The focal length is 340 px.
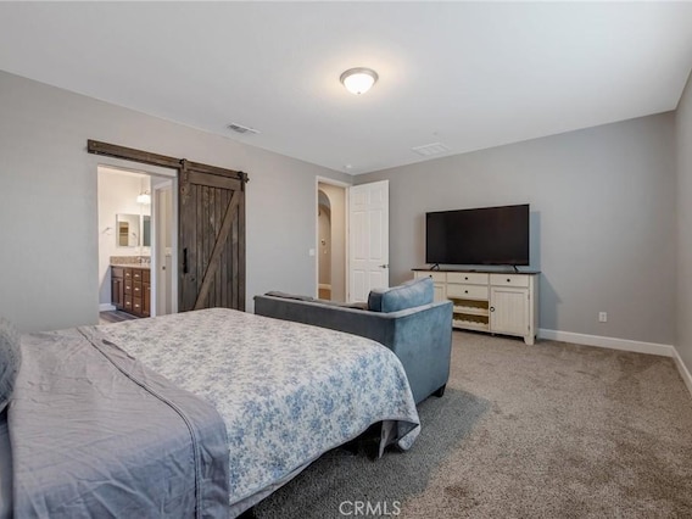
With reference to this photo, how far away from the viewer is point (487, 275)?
14.1 feet

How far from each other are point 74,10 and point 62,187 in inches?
61.4

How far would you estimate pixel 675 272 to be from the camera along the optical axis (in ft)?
11.4

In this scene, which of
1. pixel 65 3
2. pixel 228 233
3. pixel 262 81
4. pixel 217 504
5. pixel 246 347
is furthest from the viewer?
pixel 228 233

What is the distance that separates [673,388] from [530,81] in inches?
108

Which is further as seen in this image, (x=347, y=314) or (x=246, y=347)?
(x=347, y=314)

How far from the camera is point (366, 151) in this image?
4.85m

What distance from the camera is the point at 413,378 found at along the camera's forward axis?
2202mm

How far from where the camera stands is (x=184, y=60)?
2.57 m

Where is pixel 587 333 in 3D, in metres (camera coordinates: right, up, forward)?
(2.85, -0.87, 4.03)

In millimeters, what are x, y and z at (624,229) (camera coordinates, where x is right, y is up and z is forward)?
(3091, 331, 3801)

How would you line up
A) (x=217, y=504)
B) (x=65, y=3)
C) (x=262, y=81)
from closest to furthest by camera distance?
(x=217, y=504)
(x=65, y=3)
(x=262, y=81)

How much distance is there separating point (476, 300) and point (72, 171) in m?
4.68

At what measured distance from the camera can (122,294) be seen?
590 centimetres

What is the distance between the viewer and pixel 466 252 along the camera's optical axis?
4.71 m

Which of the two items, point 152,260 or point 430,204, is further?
point 430,204

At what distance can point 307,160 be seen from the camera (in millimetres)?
5238

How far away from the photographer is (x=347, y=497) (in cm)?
149

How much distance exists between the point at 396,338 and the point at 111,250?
6279 mm

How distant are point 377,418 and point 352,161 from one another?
4406mm

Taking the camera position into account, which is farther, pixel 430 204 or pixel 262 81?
pixel 430 204

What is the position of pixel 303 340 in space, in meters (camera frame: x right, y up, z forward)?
(-0.22, -0.43, 1.80)

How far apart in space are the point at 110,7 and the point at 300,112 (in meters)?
1.75
